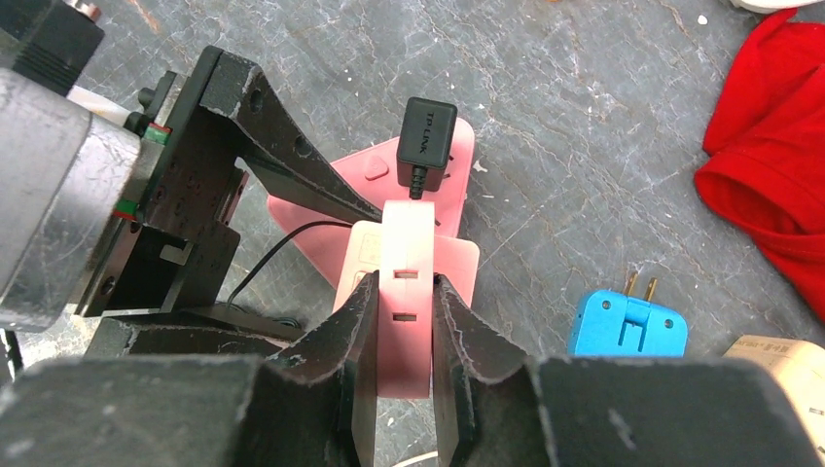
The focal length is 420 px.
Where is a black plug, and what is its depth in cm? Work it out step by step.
Pixel: (425, 140)
Endpoints: (399, 145), (448, 154)
Size in the image = sqrt((448 - 399)**2 + (154 - 145)**2) = 50 px
Physical size ~ 2.5 cm
Depth = focal length * physical size / size in the image = 420 * 2.5 / 50 = 21.0 cm
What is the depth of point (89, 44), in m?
0.080
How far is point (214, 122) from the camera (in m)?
0.142
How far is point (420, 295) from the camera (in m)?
0.126
